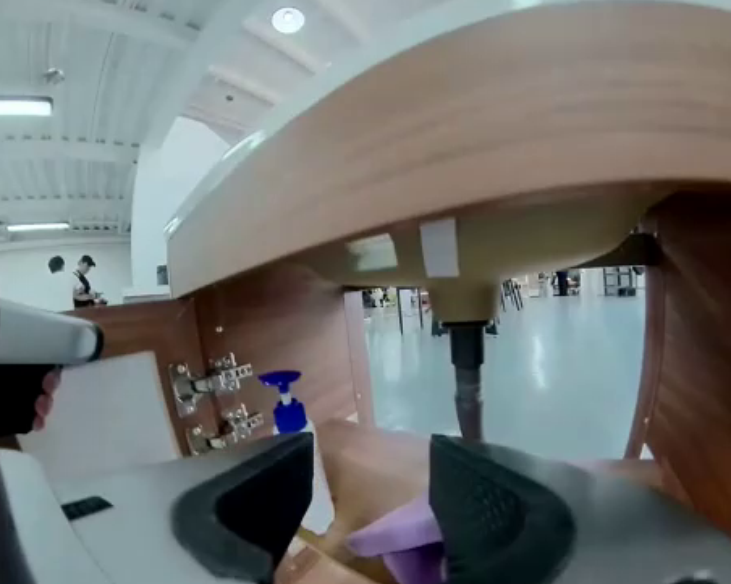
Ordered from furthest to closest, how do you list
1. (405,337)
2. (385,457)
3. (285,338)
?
(405,337), (285,338), (385,457)

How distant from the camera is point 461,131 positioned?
0.221 feet

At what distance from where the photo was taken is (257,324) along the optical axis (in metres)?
0.349

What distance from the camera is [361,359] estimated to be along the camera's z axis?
54.9cm

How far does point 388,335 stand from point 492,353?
1004 mm

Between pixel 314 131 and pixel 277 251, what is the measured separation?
6.2 cm

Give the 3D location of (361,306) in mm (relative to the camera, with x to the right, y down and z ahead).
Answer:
(-10, 34, 570)

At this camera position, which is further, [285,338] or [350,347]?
[350,347]

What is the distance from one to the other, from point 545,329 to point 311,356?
6.160 ft

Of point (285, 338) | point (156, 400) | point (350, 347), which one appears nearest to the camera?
point (156, 400)

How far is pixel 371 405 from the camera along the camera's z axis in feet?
1.830

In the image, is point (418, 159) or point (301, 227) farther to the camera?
point (301, 227)

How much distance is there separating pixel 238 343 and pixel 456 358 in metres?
0.289

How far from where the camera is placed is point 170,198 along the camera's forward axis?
101.85 inches

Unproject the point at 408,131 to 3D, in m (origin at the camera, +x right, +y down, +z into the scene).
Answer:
(0.014, -0.056, 0.077)

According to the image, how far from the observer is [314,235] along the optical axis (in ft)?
0.354

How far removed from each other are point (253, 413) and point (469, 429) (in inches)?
11.93

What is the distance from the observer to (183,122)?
2893mm

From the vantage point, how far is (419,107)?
2.92 inches

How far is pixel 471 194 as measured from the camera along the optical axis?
6.8 cm

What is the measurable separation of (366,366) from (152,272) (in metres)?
2.987

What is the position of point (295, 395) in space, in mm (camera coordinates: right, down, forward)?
(-122, 175, 384)

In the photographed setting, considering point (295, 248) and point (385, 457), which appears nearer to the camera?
point (295, 248)
